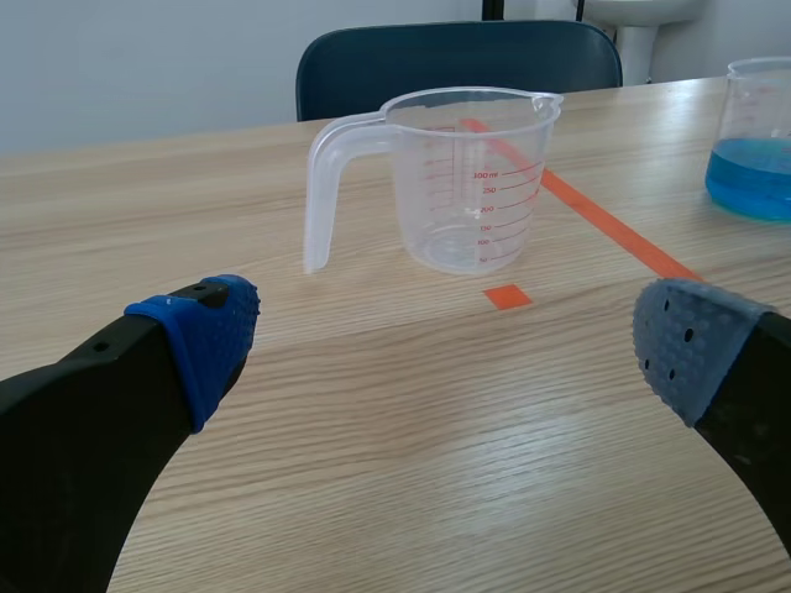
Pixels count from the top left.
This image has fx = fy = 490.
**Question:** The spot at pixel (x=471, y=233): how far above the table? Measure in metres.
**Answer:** Approx. 0.03 m

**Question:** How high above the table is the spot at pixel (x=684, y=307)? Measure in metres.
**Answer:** Approx. 0.10 m

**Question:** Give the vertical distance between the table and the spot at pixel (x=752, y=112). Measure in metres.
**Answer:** Approx. 0.07 m

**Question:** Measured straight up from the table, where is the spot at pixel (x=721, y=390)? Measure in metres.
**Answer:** Approx. 0.10 m

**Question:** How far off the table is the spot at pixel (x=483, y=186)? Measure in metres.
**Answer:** Approx. 0.06 m

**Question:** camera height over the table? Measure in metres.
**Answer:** Approx. 0.16 m

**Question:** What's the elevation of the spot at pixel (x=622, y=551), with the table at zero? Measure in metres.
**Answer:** Approx. 0.00 m

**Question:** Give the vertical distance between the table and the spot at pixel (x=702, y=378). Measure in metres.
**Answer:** Approx. 0.09 m

